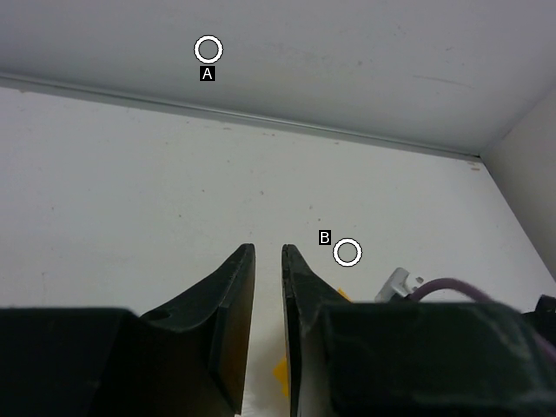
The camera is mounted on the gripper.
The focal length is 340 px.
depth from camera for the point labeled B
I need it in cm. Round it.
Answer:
53
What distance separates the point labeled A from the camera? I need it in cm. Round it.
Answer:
55
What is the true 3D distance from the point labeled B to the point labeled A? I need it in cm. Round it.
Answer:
40
